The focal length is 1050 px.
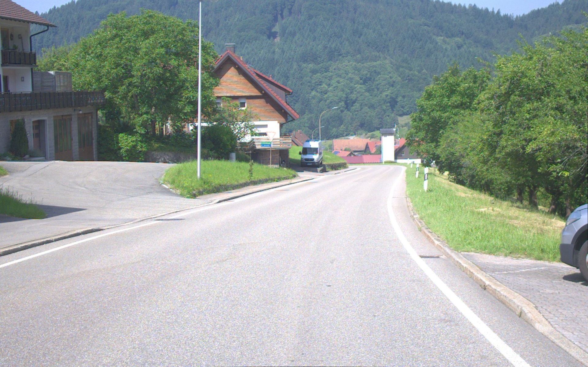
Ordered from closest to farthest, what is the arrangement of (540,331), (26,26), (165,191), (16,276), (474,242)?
1. (540,331)
2. (16,276)
3. (474,242)
4. (165,191)
5. (26,26)

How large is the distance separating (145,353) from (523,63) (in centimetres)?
2236

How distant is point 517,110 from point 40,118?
3876 centimetres

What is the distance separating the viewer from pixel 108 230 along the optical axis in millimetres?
23107

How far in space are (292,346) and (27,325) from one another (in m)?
2.68

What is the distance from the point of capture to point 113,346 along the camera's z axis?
8635 mm

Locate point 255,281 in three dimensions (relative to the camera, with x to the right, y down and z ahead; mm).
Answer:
(-469, 1288, 13333)

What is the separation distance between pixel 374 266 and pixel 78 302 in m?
5.30

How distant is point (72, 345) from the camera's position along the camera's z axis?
345 inches

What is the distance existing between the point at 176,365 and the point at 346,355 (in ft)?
4.59

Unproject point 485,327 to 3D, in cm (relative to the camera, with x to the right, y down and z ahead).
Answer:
(183, 139, 993)

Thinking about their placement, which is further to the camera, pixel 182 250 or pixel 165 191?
pixel 165 191

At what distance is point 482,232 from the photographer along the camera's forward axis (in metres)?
19.1

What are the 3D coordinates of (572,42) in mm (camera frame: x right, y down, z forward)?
(7828, -3824, 29281)

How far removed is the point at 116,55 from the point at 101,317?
70.7m

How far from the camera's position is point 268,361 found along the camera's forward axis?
8117mm

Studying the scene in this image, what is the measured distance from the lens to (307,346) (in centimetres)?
873

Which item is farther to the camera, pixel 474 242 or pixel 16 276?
pixel 474 242

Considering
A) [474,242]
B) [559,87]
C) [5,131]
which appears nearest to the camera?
[474,242]

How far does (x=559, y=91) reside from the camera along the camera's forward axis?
2896 centimetres

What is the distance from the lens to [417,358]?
27.2ft

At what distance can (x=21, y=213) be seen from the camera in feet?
88.6
